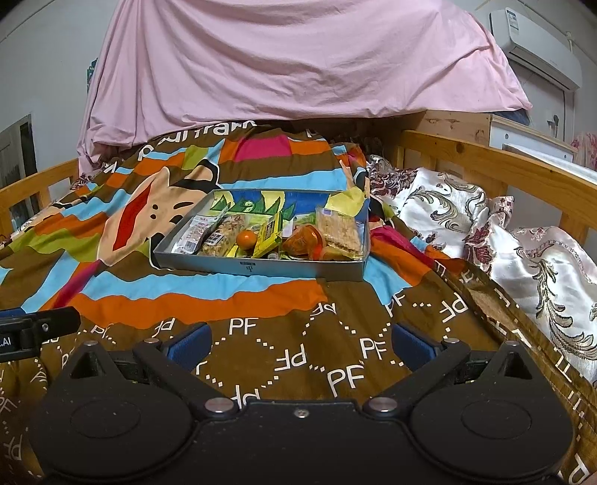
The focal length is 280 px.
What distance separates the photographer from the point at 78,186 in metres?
0.634

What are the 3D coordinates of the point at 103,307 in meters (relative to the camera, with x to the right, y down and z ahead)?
(-0.277, 0.070, 0.314)

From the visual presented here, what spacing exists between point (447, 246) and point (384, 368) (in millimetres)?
201

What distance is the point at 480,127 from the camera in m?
0.448

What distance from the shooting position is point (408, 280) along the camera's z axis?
0.331 metres

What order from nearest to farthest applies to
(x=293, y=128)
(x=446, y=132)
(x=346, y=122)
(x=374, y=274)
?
(x=374, y=274)
(x=446, y=132)
(x=293, y=128)
(x=346, y=122)

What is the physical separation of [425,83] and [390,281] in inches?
24.36

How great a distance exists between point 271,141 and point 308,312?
55.2 centimetres

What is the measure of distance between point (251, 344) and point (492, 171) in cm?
48.2

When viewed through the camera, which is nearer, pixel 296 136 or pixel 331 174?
pixel 331 174

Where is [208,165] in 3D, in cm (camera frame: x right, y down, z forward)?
(-23.9, -23.4, 65.5)

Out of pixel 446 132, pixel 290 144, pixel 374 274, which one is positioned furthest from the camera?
pixel 290 144

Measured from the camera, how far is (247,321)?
0.312 metres

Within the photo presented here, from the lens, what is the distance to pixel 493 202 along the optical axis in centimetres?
35.8

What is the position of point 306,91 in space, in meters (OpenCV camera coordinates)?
(0.013, -0.473, 0.694)

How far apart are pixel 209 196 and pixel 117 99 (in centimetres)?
66.5

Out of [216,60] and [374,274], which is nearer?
[374,274]

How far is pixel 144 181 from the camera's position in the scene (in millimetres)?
601

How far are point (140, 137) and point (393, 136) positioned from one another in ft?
2.877

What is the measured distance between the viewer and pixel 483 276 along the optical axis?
0.825 ft

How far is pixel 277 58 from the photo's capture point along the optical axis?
66.5 cm

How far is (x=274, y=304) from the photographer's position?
1.115 ft

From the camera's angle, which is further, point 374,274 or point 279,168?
point 279,168
